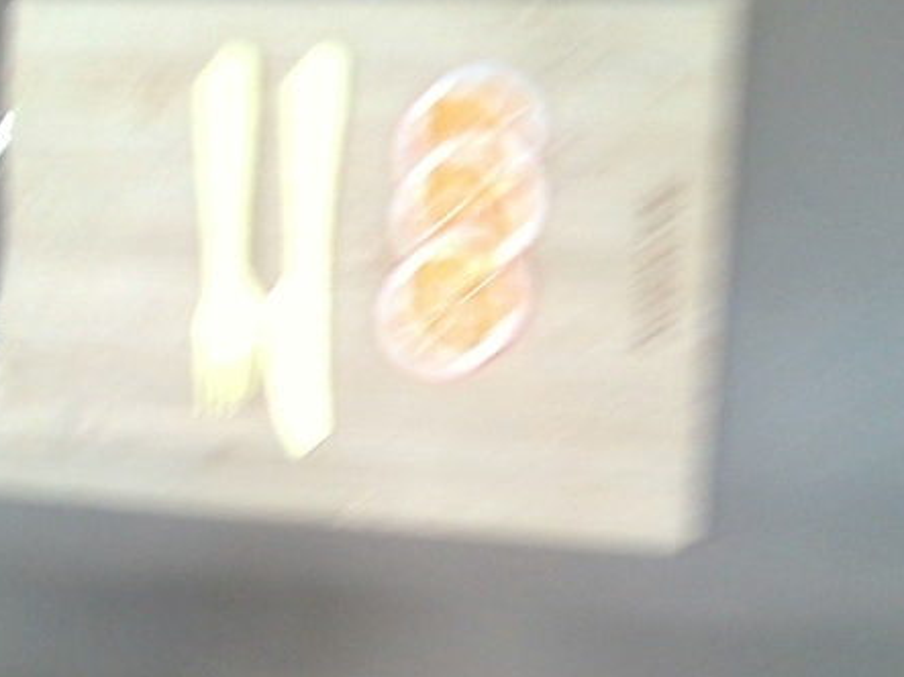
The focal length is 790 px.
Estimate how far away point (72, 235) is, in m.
0.38
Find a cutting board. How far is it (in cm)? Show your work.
Location: (574, 443)
Opposite edges: (3, 217), (725, 270)
Size in pixels = √((725 − 3)² + (270 − 217)²) = 724 px
Actual size ≈ 33.8 cm
Depth = focal length × actual size ÷ size in pixels = 790 × 33.8 ÷ 724 = 36.9 cm
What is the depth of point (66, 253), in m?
0.38
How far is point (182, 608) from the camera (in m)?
0.37
